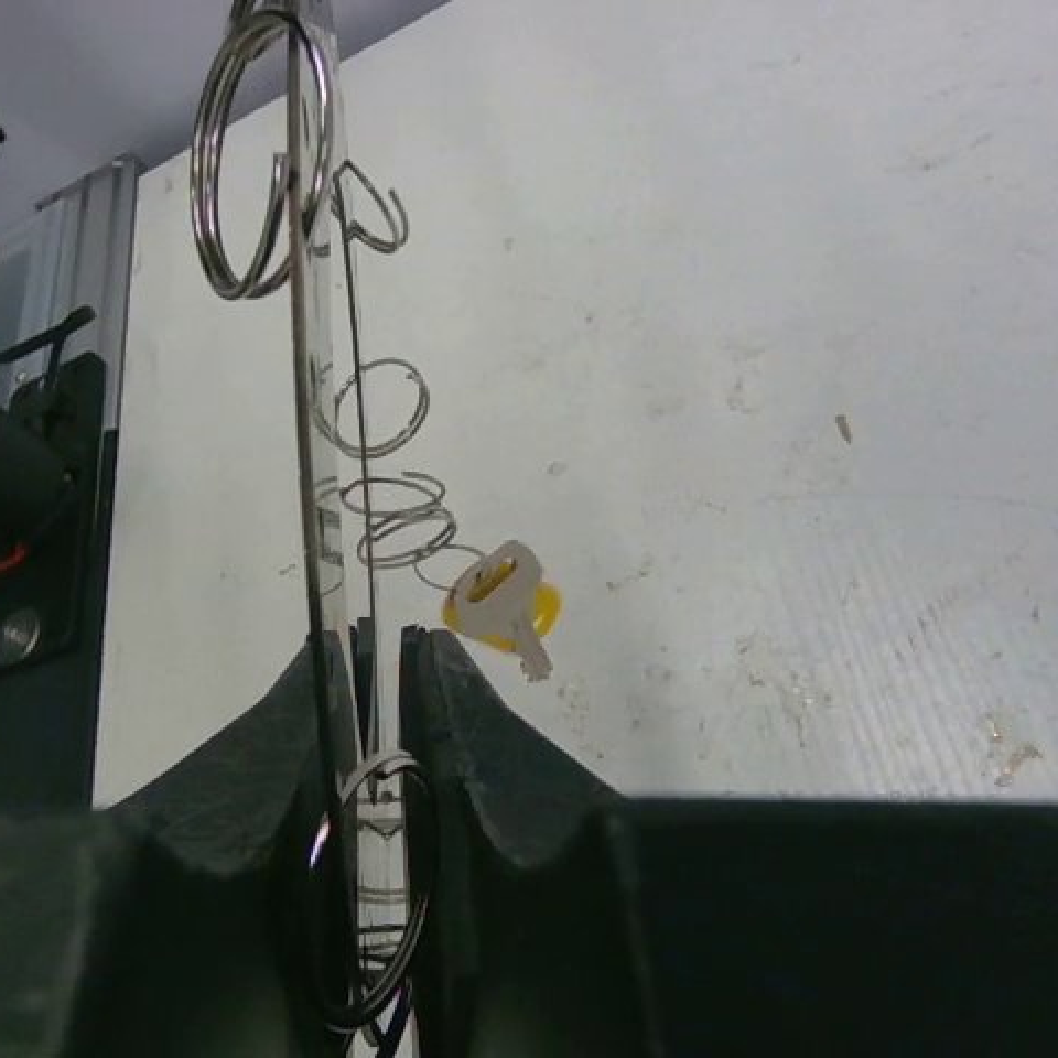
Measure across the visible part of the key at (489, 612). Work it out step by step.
Actual size ≈ 3.0 cm
Edges: (458, 616), (532, 609)
Size in the image = √((532 − 458)² + (616 − 609)²) = 74 px
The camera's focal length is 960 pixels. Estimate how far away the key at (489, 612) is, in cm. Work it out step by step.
Depth = focal length × actual size / size in the image = 960 × 3.0 / 74 = 38.9 cm
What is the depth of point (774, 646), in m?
0.322
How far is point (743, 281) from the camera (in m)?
0.395
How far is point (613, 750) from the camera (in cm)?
33.1
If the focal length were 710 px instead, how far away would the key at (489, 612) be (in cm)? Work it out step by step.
Depth = focal length × actual size / size in the image = 710 × 3.0 / 74 = 28.8 cm
